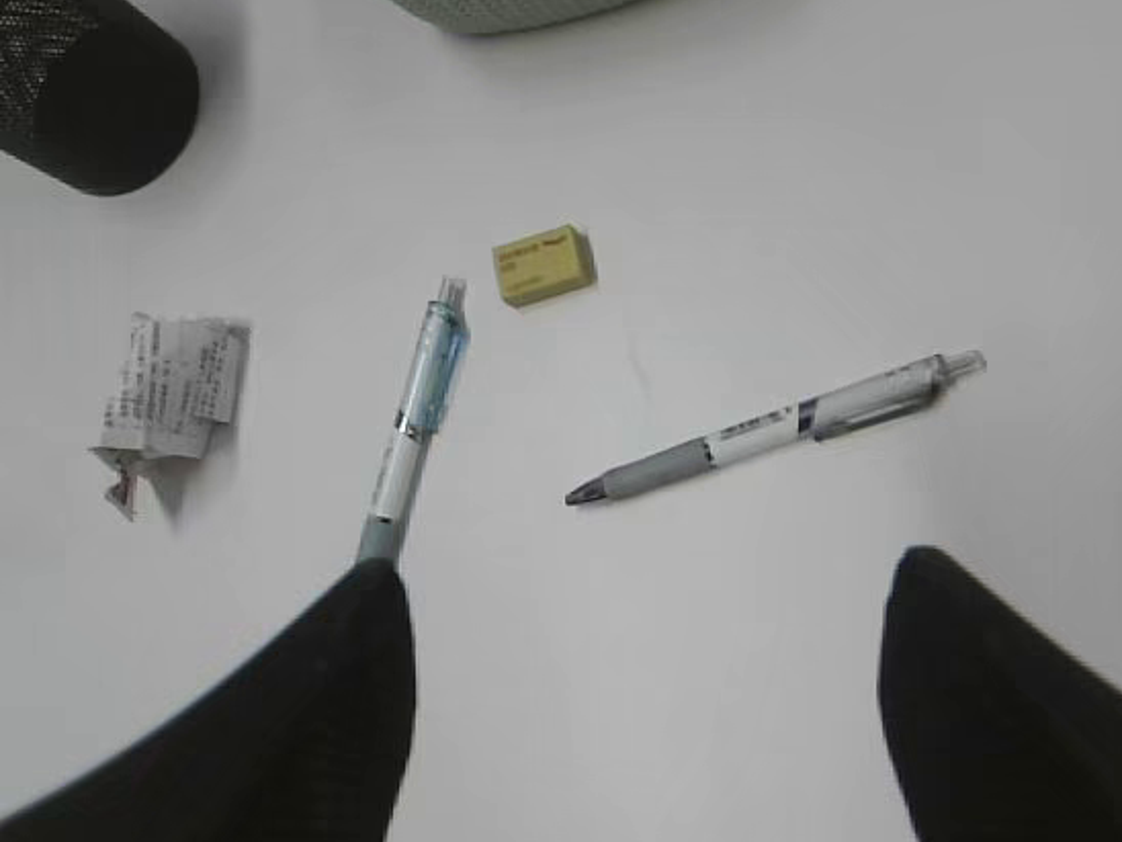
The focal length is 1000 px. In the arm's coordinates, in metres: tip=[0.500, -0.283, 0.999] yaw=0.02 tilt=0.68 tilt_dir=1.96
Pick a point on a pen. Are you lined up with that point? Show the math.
Pen: pixel (889, 396)
Going straight down, the gripper lands at: (823, 626)
Offset right in the image ≈ 0.025 m
Offset up in the image ≈ 0.074 m
Image right, in the arm's axes = (cos(yaw), sin(yaw)) = (cos(0.02), sin(0.02)) = (1.000, 0.020)
Image up, in the arm's axes = (-sin(yaw), cos(yaw)) = (-0.020, 1.000)
Move = offset right × image right + offset up × image up = 0.025 × (1.000, 0.020) + 0.074 × (-0.020, 1.000) = (0.024, 0.074) m
Goal = tip + move = (0.500, -0.283) + (0.024, 0.074) = (0.524, -0.209) m
Length of the move = √(0.024² + 0.074²) = 0.078 m
Lined up (within 0.02 m)? 0.078 ≥ 0.02, so no
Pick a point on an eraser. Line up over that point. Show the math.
Eraser: pixel (543, 265)
Going straight down, the gripper lands at: (823, 626)
Offset right in the image ≈ -0.093 m
Offset up in the image ≈ 0.128 m
Image right, in the arm's axes = (cos(yaw), sin(yaw)) = (cos(0.02), sin(0.02)) = (1.000, 0.020)
Image up, in the arm's axes = (-sin(yaw), cos(yaw)) = (-0.020, 1.000)
Move = offset right × image right + offset up × image up = -0.093 × (1.000, 0.020) + 0.128 × (-0.020, 1.000) = (-0.096, 0.126) m
Goal = tip + move = (0.500, -0.283) + (-0.096, 0.126) = (0.404, -0.157) m
Length of the move = √((-0.096)² + 0.126²) = 0.158 m
Lined up before the move (within 0.02 m)? 0.158 ≥ 0.02, so no
